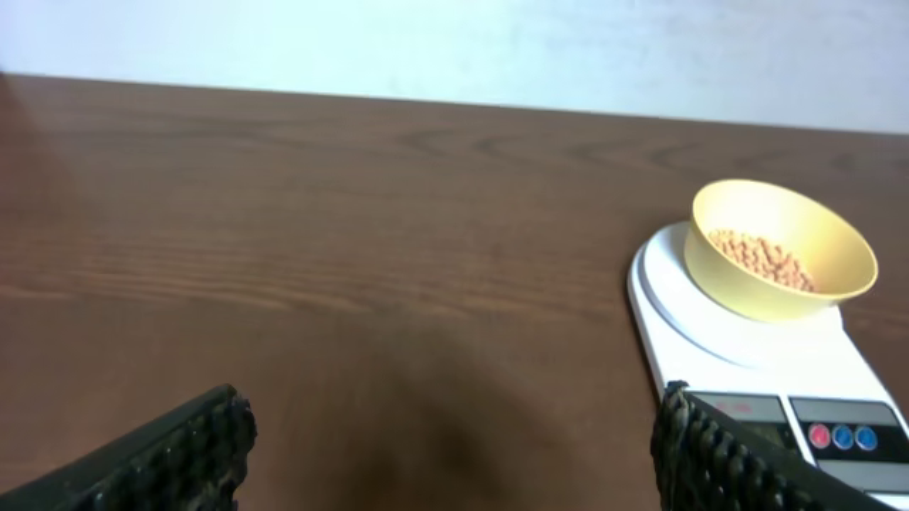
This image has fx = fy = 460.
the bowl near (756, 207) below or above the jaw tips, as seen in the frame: Above
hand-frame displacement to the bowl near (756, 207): Right: 9.2 inches; down: 2.1 inches; forward: 10.6 inches
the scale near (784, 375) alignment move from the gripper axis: Right: 8.5 inches; down: 5.2 inches
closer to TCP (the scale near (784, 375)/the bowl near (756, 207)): The scale
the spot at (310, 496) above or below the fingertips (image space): Below
